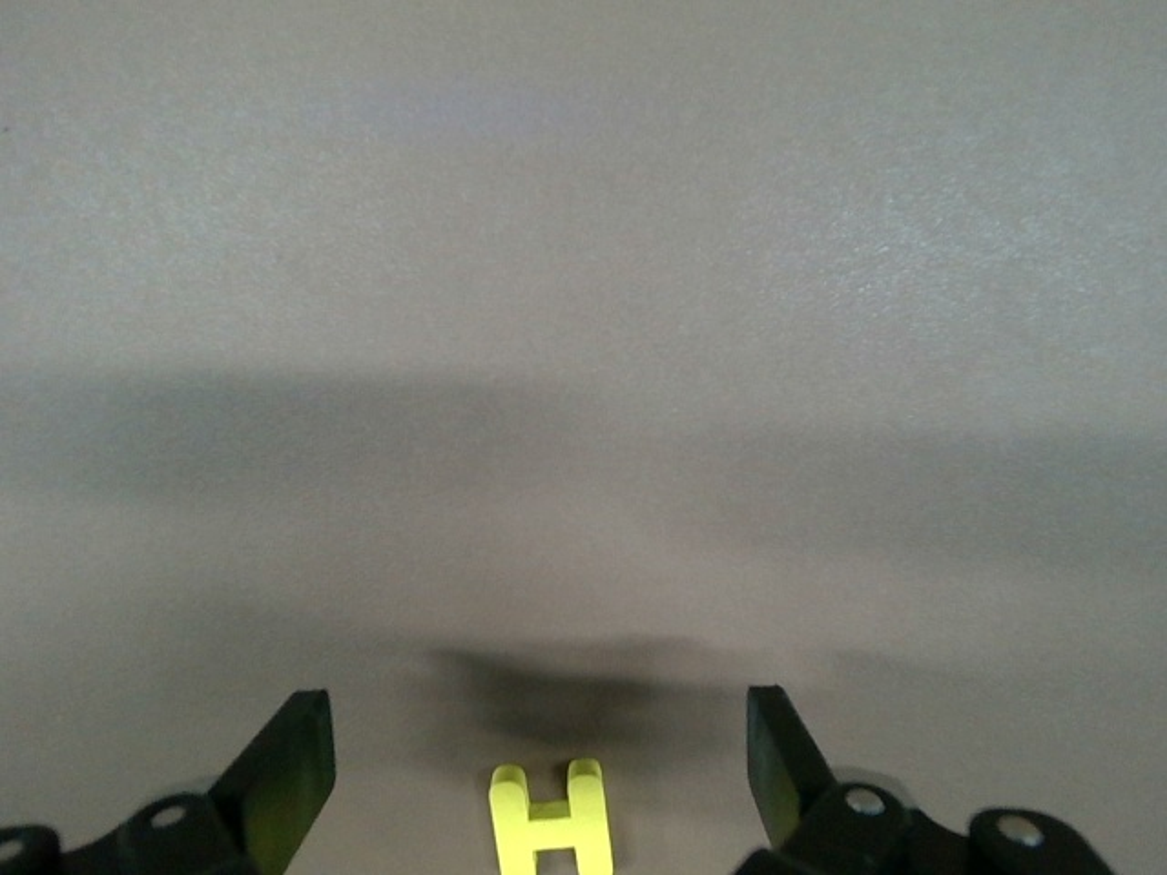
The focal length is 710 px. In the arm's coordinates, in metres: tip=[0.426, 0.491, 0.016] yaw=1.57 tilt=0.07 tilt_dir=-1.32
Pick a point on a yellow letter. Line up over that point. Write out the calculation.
Yellow letter: pixel (529, 828)
Spot straight below the gripper: (549, 661)
Error right in the image ≈ -0.005 m
Error up in the image ≈ -0.042 m
Image right, in the arm's axes = (cos(yaw), sin(yaw)) = (cos(1.57), sin(1.57)) = (0.001, 1.000)
Image up, in the arm's axes = (-sin(yaw), cos(yaw)) = (-1.000, 0.001)
Move = error right * image right + error up * image up = -0.005 * (0.001, 1.000) + (-0.042) * (-1.000, 0.001) = (0.042, -0.005) m
Goal = tip + move = (0.426, 0.491) + (0.042, -0.005) = (0.468, 0.486) m
Distance to move = sqrt(0.042^2 + (-0.005)^2) = 0.042 m
Lined up to begin with (within 0.02 m)? 0.042 >= 0.02, so no
